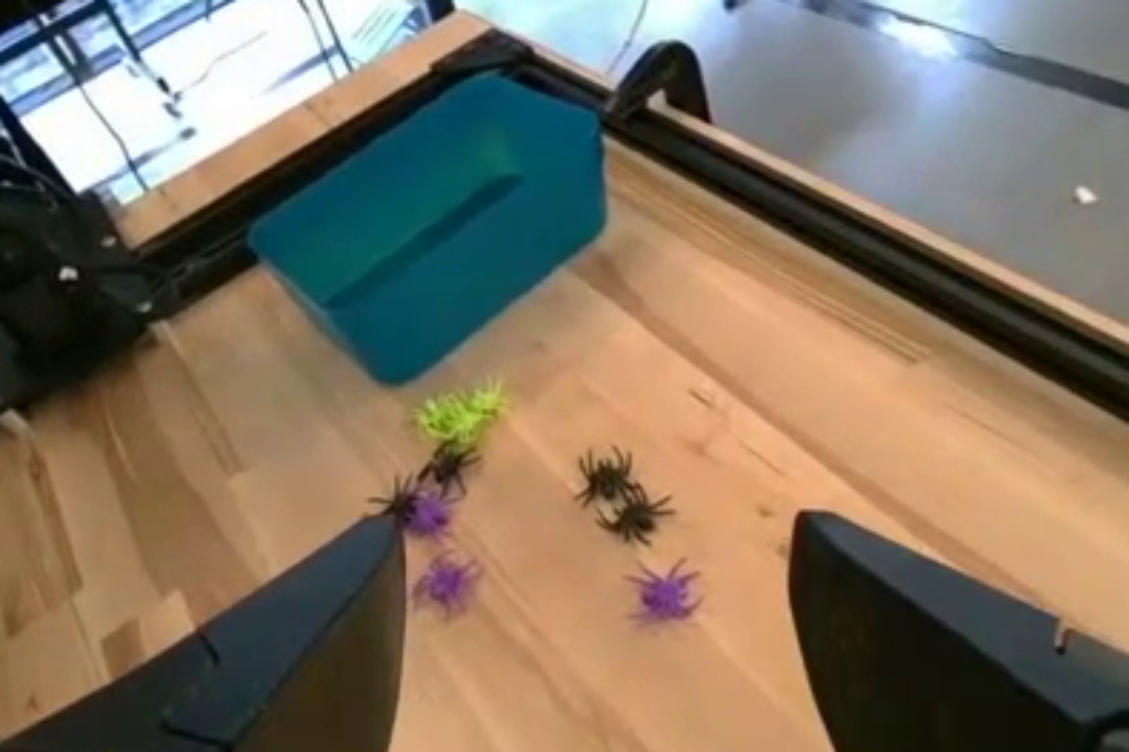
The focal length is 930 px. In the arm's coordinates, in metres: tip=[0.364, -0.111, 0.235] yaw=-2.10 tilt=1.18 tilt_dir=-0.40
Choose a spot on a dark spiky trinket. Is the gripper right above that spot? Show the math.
Dark spiky trinket: pixel (635, 518)
Spot straight below the gripper: below the picture
Error right in the picture ≈ -0.033 m
Error up in the picture ≈ 0.189 m
Picture right, in the arm's axes = (cos(yaw), sin(yaw)) = (cos(-2.10), sin(-2.10)) = (-0.505, -0.863)
Picture up, in the arm's axes = (-sin(yaw), cos(yaw)) = (0.863, -0.505)
Move = error right × picture right + error up × picture up = -0.033 × (-0.505, -0.863) + 0.189 × (0.863, -0.505) = (0.180, -0.067) m
Goal = tip + move = (0.364, -0.111) + (0.180, -0.067) = (0.544, -0.178) m
Distance to move = √(0.180² + (-0.067)²) = 0.192 m
Lined up (within 0.02 m)? 0.192 ≥ 0.02, so no
